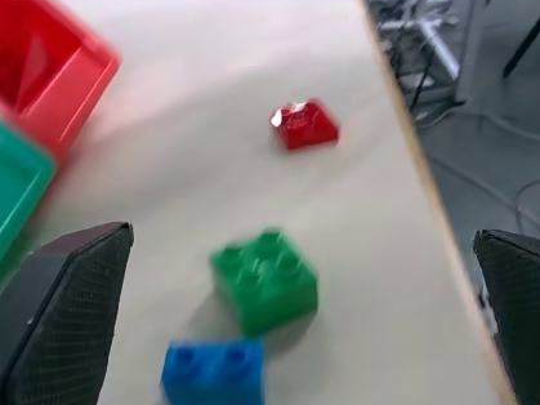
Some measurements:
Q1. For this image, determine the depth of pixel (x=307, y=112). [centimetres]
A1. 30.4 centimeters

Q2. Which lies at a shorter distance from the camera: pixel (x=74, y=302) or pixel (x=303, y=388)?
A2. pixel (x=74, y=302)

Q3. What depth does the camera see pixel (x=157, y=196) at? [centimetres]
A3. 27.0 centimeters

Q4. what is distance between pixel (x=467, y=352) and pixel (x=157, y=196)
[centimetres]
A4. 16.8 centimeters

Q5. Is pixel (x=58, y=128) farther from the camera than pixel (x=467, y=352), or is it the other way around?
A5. pixel (x=58, y=128)

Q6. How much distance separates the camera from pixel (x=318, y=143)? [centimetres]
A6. 29.4 centimeters

